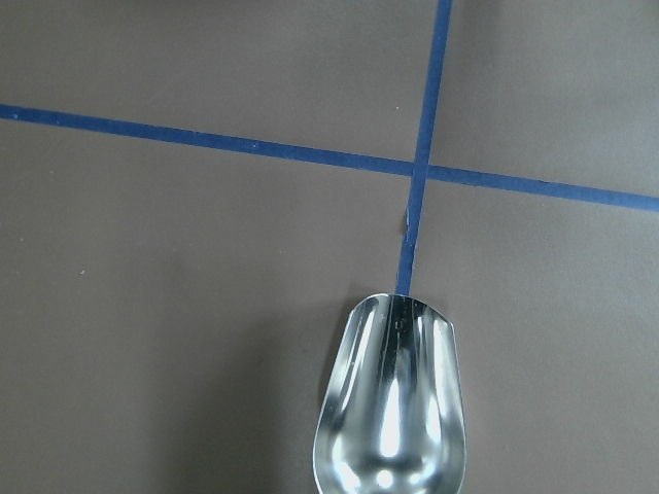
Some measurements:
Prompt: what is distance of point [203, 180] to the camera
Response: 33.5 centimetres

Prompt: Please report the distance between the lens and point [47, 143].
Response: 33.4 centimetres

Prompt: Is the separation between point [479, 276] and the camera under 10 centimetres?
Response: No

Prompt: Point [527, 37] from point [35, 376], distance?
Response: 42.1 centimetres

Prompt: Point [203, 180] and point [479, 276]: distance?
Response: 20.6 centimetres

